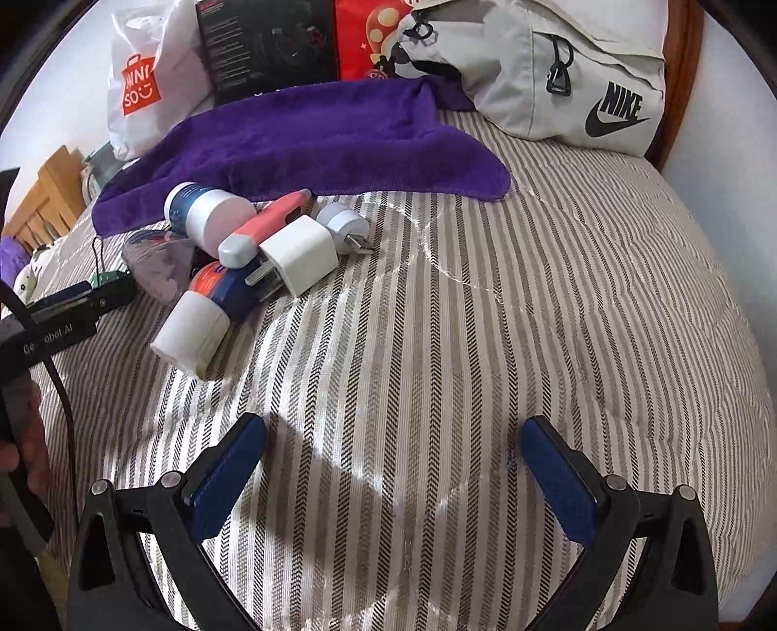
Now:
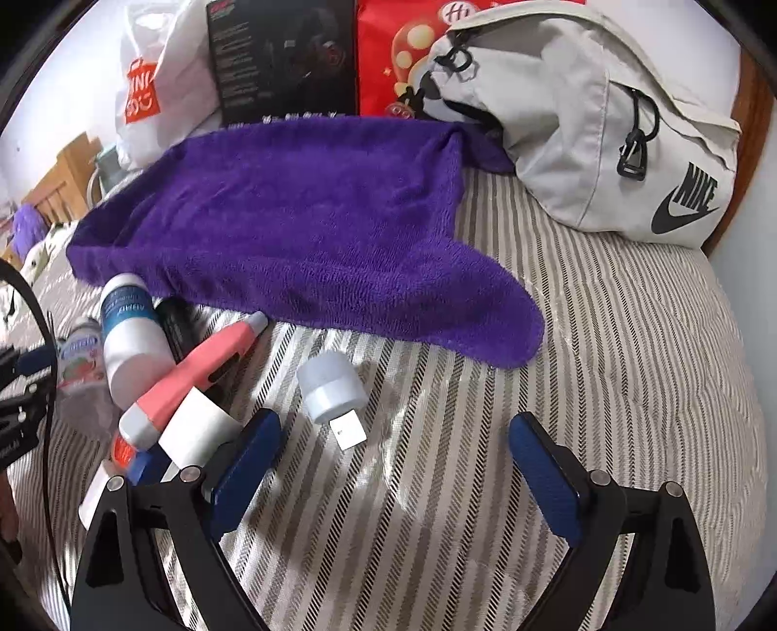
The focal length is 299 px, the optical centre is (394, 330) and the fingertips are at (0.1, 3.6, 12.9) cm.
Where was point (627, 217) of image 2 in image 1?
[563, 123]
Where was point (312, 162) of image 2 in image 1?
[315, 117]
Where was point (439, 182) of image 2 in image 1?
[420, 113]
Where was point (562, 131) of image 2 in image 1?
[503, 70]
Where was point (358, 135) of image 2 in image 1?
[350, 92]
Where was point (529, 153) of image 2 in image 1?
[482, 91]
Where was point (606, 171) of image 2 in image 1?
[540, 91]
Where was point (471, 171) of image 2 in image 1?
[440, 112]
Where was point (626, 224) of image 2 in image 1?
[563, 129]
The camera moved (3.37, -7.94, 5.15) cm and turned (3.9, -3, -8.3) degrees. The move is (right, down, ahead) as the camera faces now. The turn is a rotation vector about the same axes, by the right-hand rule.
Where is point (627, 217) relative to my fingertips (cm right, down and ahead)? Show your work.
In image 1: (563, 123)
Lens distortion: too large to triangulate
Depth by eye ≈ 16.1 cm
Right of the camera ≈ 17.4 cm
Down from the camera ≈ -8.4 cm
Offset = (right, down, depth) − fingertips = (17.4, -8.4, 16.1) − (0.1, 3.6, 12.9) = (17.3, -12.0, 3.2) cm
Would closing now pinch that exact spot? no
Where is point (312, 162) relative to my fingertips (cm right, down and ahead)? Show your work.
In image 1: (315, 117)
Lens distortion: large, but it mostly cancels out here
With the camera's turn undone = (315, 117) rotated by (-3.9, 3, 8.3) degrees = (363, 141)
Disparity in x = 363 − 312 = 51 px
Pixels from centre = 363 − 394 = -31 px
Depth = (focal length × move right − pixels from centre × move ahead) / disparity = (299 × 3.37 − (-31) × 5.15) / 51 = (1007.63 − (-159.65)) / 51 = 1167.28 / 51 = 22.9 cm
Right of the camera ≈ -7.4 cm
Down from the camera ≈ -15.0 cm
Offset = (right, down, depth) − fingertips = (-7.4, -15.0, 22.9) − (0.1, 3.6, 12.9) = (-7.5, -18.6, 10.0) cm
Would closing now pinch that exact spot? no
